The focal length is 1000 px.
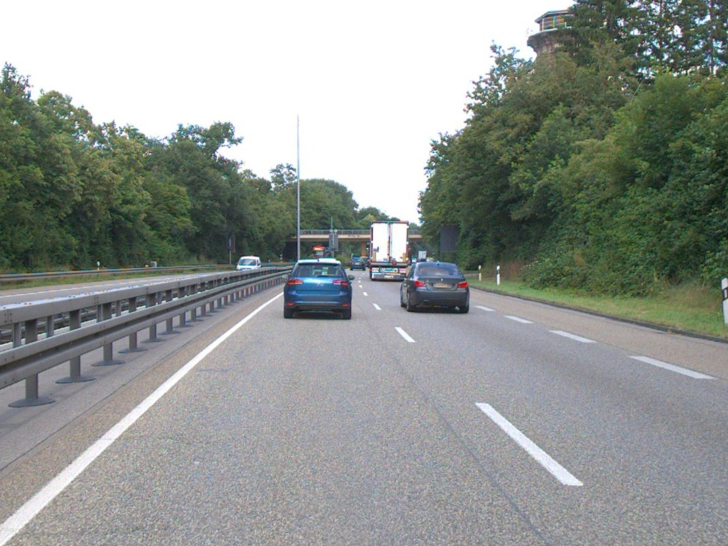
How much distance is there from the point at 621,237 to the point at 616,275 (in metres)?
1.50

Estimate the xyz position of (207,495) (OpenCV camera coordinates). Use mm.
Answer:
(-1022, 1380, 6492)

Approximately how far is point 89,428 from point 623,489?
4607mm

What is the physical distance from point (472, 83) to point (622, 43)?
9.77 metres

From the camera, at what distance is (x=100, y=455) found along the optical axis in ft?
25.2

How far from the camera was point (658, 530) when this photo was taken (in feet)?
19.6

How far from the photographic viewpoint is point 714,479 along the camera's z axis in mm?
7329

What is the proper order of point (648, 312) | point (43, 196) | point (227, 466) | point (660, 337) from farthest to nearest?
point (43, 196) > point (648, 312) > point (660, 337) > point (227, 466)

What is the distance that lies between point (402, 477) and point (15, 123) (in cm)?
6078

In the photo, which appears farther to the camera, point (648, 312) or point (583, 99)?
point (583, 99)

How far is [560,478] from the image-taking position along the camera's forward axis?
727 centimetres

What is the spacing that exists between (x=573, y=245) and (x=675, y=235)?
51.7 ft

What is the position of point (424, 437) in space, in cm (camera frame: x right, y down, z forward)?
(53, 137, 878)

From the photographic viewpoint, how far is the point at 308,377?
12.9 m

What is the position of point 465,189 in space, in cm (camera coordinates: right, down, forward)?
(651, -512, 6463)

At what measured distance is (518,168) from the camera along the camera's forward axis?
184 feet

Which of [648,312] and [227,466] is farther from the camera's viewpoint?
[648,312]

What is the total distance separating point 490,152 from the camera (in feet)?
198

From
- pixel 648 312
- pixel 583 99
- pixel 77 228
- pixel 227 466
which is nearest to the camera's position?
pixel 227 466

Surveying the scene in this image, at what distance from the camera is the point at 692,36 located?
6181 cm

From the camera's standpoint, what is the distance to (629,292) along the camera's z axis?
3432cm

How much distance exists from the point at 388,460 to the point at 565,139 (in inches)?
1896

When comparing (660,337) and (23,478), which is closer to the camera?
(23,478)
